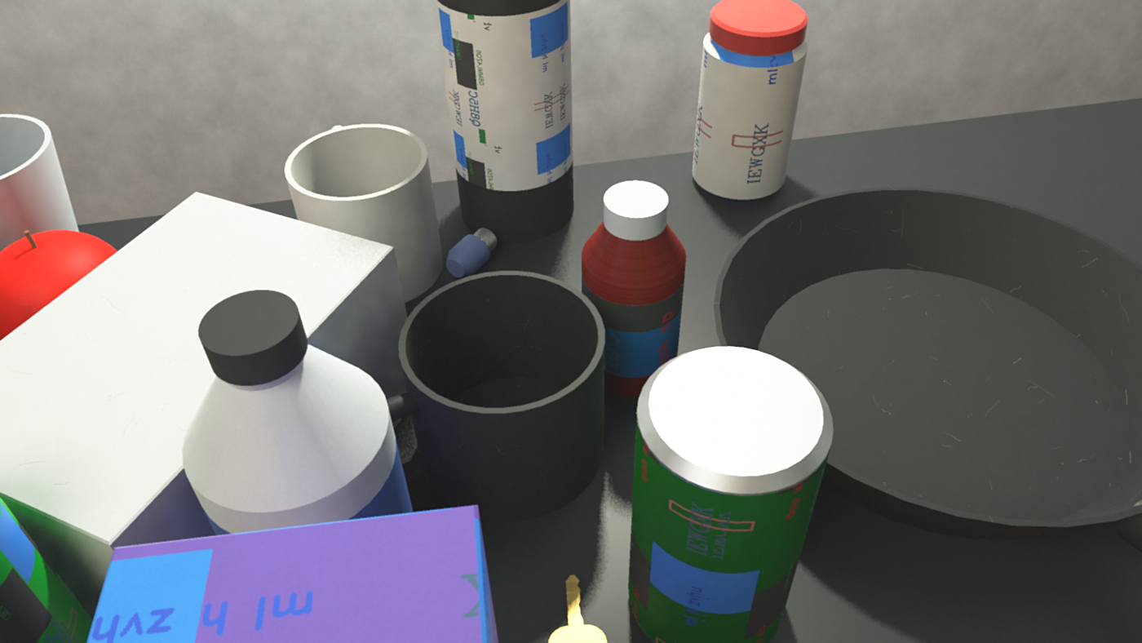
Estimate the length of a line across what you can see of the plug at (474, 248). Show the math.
Real size: about 3.7 cm
Edges: (450, 273), (491, 232)
Apparent size = sqrt((491 - 450)^2 + (273 - 232)^2) = 58 px
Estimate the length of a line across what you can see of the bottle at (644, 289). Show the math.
Real size: about 4.9 cm
Edges: (582, 289), (683, 289)
Apparent size = 683 - 582 = 101 px
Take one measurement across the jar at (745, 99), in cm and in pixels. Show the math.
Real size: about 6.1 cm
Edges: (699, 95), (797, 104)
Apparent size = sqrt((797 - 699)^2 + (104 - 95)^2) = 98 px
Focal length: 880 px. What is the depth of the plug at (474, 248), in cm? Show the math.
Distance from the camera = focal length * real size / apparent size = 880 * 3.7 / 58 = 56.1 cm
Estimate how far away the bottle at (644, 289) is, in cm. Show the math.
Distance from the camera = focal length * real size / apparent size = 880 * 4.9 / 101 = 42.7 cm
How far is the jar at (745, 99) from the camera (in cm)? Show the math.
Distance from the camera = focal length * real size / apparent size = 880 * 6.1 / 98 = 54.8 cm
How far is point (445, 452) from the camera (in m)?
0.39
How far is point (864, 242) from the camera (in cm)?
53.1
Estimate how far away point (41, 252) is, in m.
0.46
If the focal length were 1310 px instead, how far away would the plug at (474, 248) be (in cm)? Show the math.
Distance from the camera = focal length * real size / apparent size = 1310 * 3.7 / 58 = 83.6 cm
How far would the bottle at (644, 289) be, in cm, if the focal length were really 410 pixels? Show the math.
Distance from the camera = focal length * real size / apparent size = 410 * 4.9 / 101 = 19.9 cm
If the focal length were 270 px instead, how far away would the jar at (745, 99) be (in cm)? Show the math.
Distance from the camera = focal length * real size / apparent size = 270 * 6.1 / 98 = 16.8 cm
